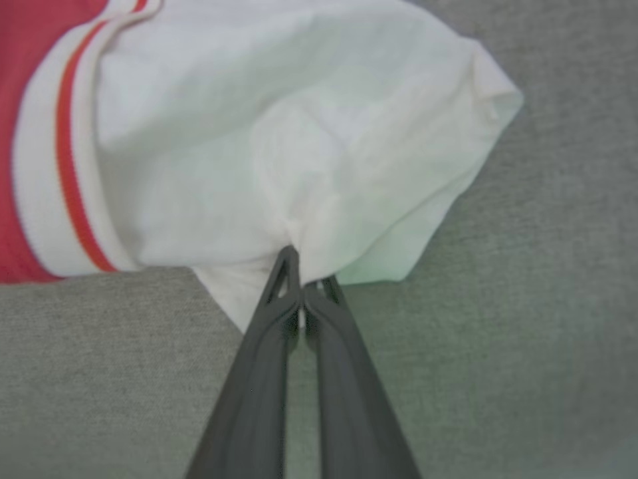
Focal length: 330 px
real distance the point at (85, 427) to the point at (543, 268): 17.3 centimetres
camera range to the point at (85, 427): 11.9 centimetres
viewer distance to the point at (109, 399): 11.7 centimetres
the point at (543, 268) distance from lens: 10.1 centimetres
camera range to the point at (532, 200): 10.0 centimetres
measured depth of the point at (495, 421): 11.1 centimetres
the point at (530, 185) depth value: 10.0 centimetres
